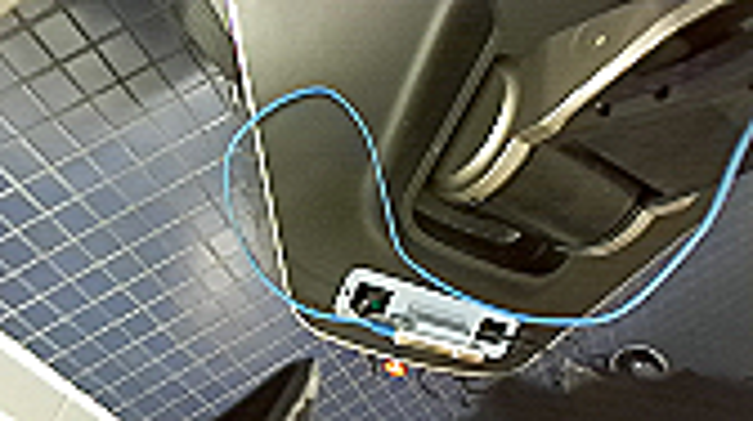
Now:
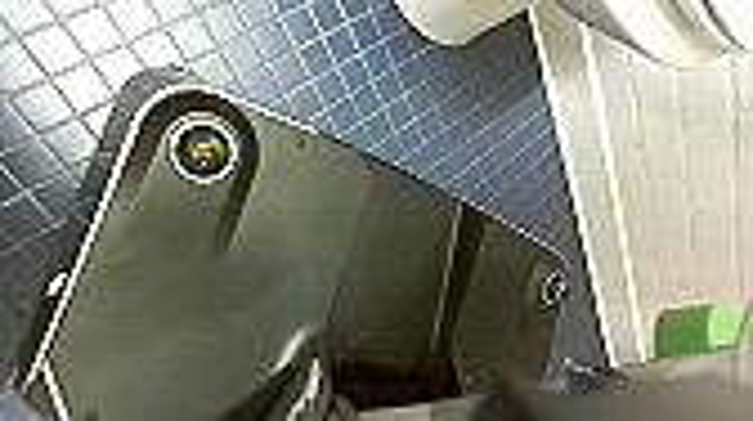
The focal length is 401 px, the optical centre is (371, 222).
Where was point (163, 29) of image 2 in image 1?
out of view
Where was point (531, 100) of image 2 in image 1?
out of view
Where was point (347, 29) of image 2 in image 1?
out of view
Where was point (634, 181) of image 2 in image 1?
out of view
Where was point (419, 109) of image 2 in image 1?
out of view
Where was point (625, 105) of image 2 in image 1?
out of view
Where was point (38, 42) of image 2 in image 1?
out of view
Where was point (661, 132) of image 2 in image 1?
out of view
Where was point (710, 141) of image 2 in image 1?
out of view
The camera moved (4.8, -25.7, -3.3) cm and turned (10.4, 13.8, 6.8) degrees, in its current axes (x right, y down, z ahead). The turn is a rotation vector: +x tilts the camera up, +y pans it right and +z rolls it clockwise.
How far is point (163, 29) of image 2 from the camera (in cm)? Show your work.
In image 1: out of view, so can't triangulate
Estimated depth: about 55.6 cm
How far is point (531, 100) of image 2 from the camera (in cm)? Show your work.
In image 1: out of view, so can't triangulate
Estimated depth: about 93.1 cm
